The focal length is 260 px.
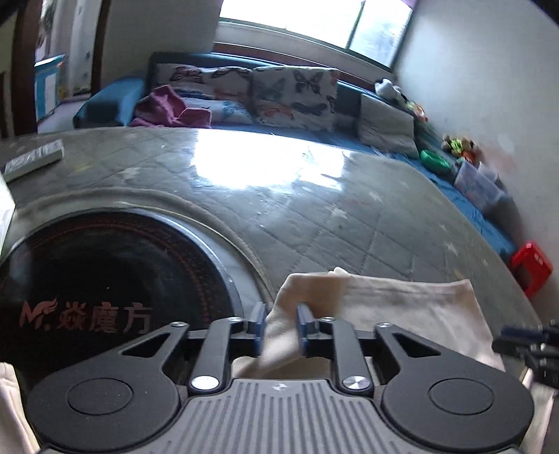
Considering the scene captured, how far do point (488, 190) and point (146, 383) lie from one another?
2127mm

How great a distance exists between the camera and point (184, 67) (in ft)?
3.95

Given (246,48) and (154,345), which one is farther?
(246,48)

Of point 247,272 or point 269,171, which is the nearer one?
point 247,272

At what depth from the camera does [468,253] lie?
0.34m

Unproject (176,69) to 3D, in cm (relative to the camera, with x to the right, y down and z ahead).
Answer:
(-62.1, -104.9, 119.0)

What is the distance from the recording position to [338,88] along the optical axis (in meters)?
1.66

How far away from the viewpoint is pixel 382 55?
223.7cm

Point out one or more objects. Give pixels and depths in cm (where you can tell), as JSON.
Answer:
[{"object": "red stool", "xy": [531, 267]}, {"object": "black round cooktop", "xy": [105, 279], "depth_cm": 16.0}, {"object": "remote", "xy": [35, 159]}]

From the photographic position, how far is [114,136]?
0.31 m

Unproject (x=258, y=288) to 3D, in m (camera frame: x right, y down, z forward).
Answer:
(-0.017, 0.032, 0.192)

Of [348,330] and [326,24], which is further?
[326,24]

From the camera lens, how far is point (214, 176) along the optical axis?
288 mm

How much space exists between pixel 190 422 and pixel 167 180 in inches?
10.28

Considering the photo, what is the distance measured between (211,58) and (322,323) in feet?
5.78

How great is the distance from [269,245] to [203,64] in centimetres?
163.8

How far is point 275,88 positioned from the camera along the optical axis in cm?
146.0

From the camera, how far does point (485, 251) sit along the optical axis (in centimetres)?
36.6
